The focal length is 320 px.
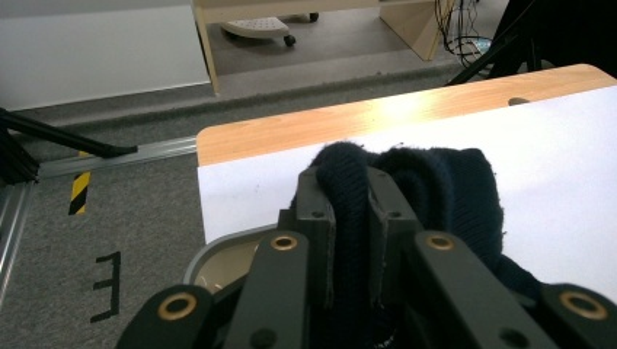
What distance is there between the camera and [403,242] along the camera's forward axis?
0.078m

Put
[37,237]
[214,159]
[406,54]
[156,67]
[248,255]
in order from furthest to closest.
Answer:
[406,54] → [156,67] → [37,237] → [214,159] → [248,255]

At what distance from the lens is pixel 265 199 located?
375 mm

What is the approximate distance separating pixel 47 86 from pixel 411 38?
5.864ft

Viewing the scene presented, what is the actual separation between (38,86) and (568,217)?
164.0 centimetres

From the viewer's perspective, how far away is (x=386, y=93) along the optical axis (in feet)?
5.127

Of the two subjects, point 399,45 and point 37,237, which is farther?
point 399,45

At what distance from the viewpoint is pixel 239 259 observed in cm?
26.4

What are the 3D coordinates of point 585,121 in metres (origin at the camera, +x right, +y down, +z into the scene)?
(0.438, -0.084, 0.495)

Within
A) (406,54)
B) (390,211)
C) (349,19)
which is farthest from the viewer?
(349,19)

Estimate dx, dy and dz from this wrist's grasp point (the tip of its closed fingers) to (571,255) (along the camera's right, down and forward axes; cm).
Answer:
(27.9, 8.1, 23.2)

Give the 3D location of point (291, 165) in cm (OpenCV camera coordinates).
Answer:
(-2.2, -1.3, 41.1)

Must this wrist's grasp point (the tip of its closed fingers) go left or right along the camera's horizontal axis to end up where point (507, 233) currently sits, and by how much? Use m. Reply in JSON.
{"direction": "right", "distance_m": 0.218}

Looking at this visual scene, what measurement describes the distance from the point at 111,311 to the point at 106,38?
0.954 metres

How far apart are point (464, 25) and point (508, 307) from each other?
2118 millimetres

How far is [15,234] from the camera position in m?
0.985

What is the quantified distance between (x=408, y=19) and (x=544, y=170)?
1.670 metres

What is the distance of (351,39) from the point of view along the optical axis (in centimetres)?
187.3

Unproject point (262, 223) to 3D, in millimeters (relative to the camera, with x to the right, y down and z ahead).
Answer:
(-52, 54, 355)

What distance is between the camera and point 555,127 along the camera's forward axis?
484 millimetres

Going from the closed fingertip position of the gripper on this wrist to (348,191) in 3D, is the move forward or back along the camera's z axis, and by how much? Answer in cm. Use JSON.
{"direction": "back", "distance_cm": 2.3}

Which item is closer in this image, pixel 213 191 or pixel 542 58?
pixel 213 191

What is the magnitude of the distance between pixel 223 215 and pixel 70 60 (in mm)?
1239

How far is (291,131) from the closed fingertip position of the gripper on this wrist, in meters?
0.376

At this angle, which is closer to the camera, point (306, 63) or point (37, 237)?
point (37, 237)

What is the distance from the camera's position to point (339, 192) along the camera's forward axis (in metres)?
0.090

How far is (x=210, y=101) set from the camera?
4.766ft
